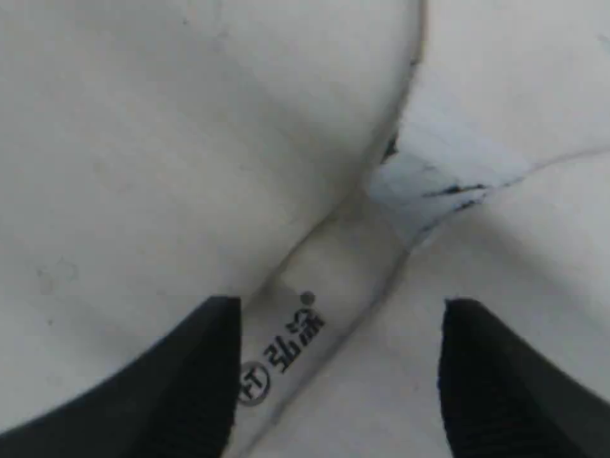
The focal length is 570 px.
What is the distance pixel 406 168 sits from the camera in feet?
0.430

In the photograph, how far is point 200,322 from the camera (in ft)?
0.338

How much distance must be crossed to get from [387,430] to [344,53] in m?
0.100

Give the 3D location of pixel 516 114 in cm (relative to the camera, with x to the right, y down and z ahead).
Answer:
(4.9, -2.6, 12.9)

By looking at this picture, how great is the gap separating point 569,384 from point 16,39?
14.6 cm

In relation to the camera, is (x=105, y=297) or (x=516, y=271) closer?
(x=516, y=271)

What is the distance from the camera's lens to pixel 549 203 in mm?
135

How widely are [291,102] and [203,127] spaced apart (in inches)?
0.94

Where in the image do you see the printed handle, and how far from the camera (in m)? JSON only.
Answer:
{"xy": [304, 280], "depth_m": 0.143}

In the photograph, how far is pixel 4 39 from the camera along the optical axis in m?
0.147

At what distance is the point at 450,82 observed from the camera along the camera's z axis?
0.128 m

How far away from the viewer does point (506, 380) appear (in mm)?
83

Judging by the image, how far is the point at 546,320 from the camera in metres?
0.141

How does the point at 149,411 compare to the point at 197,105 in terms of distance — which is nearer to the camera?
the point at 149,411

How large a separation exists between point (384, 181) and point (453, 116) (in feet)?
0.071

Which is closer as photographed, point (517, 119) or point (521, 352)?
point (521, 352)

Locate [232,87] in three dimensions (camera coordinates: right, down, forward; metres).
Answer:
(-0.018, -0.035, 0.141)

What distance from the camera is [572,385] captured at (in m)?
0.082
